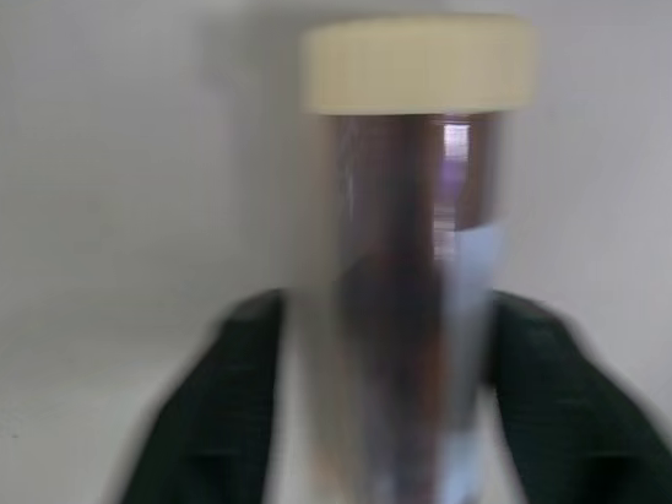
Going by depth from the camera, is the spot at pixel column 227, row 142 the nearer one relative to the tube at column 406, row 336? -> No
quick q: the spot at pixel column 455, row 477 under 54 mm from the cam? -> No
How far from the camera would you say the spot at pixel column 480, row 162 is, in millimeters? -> 78 mm
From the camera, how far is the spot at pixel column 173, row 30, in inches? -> 3.8 in
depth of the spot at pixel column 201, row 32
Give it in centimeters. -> 9.6 cm
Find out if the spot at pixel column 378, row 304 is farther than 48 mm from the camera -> Yes
